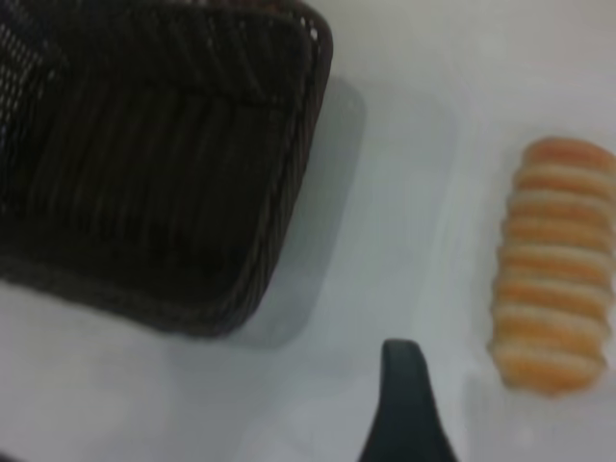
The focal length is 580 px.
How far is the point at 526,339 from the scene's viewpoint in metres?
0.316

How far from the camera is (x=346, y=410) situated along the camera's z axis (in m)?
0.365

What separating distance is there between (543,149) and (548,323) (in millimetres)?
103

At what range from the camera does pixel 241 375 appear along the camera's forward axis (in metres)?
0.389

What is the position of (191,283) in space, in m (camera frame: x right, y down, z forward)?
(-0.074, 0.032, 0.390)

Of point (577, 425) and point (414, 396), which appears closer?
point (414, 396)

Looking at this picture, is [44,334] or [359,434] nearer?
[359,434]

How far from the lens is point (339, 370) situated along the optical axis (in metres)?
0.373

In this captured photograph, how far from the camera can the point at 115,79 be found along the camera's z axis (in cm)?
47.5

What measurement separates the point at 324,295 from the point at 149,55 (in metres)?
0.218

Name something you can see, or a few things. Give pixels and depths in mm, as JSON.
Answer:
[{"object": "basket", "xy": [163, 173], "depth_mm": 442}, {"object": "bread", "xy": [553, 264], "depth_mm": 319}]

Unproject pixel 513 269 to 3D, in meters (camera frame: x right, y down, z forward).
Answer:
(0.119, 0.019, 0.332)

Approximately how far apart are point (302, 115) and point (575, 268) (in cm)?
16.8

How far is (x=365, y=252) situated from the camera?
392 mm

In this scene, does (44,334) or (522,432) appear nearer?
(522,432)

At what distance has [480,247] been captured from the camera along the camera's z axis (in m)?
0.373

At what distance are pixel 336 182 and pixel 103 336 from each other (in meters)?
0.201

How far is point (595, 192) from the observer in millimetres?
326
